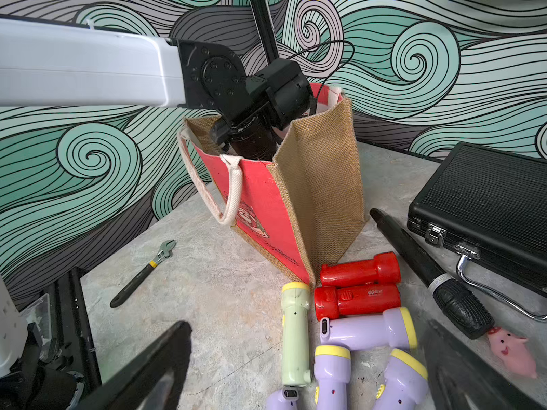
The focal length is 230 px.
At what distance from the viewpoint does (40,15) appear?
0.452 meters

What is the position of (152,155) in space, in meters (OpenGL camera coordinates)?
(-0.304, 0.119, -0.632)

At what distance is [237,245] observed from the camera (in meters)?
0.511

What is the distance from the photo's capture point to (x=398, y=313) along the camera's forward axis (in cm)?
28.6

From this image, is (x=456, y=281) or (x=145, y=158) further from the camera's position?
(x=145, y=158)

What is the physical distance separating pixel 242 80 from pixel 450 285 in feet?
1.168

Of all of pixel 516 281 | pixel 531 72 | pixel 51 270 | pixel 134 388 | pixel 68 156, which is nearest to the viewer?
pixel 134 388

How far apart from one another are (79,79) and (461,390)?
12.02 inches

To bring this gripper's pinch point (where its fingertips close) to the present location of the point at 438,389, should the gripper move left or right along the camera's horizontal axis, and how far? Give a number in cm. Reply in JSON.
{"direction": "right", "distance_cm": 4.9}

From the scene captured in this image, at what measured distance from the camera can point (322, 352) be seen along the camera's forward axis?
292mm

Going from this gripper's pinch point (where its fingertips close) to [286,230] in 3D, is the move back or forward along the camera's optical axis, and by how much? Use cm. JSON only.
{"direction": "forward", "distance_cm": 21.3}

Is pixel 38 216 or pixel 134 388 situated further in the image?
pixel 38 216

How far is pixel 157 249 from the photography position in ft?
1.899

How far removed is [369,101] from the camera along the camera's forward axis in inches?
22.60

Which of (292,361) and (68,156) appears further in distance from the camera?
(68,156)

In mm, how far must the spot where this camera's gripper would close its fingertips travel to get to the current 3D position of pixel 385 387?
244

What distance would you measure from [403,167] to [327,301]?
1.152ft

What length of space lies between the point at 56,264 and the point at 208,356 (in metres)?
0.462

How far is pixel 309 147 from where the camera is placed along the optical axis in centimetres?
31.1

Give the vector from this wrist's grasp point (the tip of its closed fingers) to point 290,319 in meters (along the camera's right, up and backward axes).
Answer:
(0.014, -0.107, -0.242)

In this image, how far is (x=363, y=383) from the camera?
11.20 inches

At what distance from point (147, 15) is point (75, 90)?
45.5cm

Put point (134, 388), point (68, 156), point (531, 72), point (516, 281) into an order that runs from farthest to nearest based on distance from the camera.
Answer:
point (68, 156) > point (531, 72) > point (516, 281) > point (134, 388)

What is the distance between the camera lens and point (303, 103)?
311 millimetres

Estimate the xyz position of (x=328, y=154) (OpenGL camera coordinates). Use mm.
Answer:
(82, 69, -325)

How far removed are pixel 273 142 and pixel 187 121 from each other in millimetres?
146

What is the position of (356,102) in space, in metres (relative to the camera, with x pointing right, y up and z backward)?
(0.230, 0.262, -0.606)
